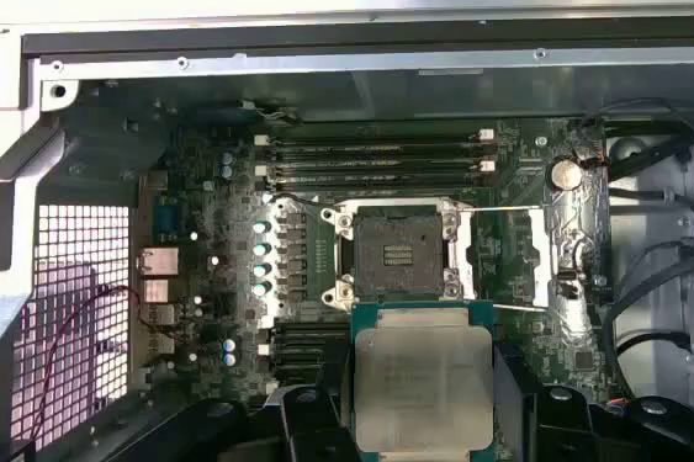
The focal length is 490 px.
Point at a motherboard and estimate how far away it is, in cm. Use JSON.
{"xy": [280, 224], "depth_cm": 33.0}
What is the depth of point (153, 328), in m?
0.31
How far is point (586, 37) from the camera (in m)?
0.18
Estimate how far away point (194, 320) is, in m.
0.32
